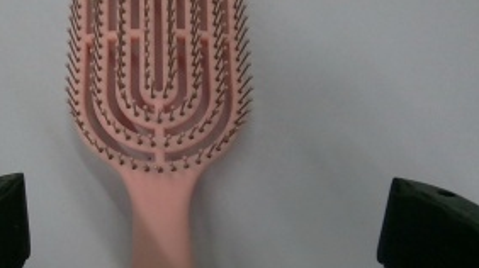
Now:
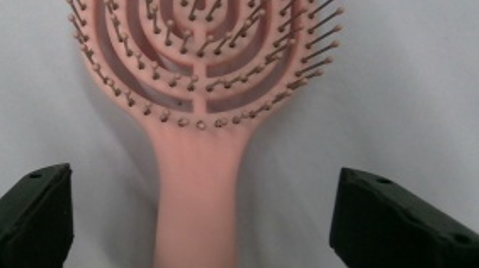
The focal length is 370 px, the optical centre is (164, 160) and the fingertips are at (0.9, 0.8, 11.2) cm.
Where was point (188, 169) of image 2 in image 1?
[155, 206]
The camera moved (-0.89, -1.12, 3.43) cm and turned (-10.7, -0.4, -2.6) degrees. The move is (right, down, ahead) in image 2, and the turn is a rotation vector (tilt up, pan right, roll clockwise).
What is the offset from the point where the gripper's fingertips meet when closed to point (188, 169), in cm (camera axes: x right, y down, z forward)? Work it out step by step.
Match in image 1: (155, 206)
Lens distortion: small
With the camera's turn undone = (155, 206) rotated by (10.7, 0.4, 2.6) degrees = (157, 136)
Parallax in y = 136 - 169 = -33 px
Pixels from centre = 136 - 160 = -24 px
Depth = (focal length · move down - pixels from centre · move ahead) / parallax = (370 · (-1.12) - (-24) · 3.43) / (-33) = (-414.4 - (-82.32)) / (-33) = -332.08 / (-33) = 10.1 cm
Right of the camera = (x - centre x) · depth / focal length = (188 - 164) · 10.1 / 370 = 0.7 cm
Down from the camera = (y - centre y) · depth / focal length = (169 - 160) · 10.1 / 370 = 0.2 cm
Offset = (right, down, depth) - fingertips = (0.7, 0.2, 10.1) - (0.9, 0.8, 11.2) = (-0.2, -0.6, -1.1) cm
Between the fingers? yes
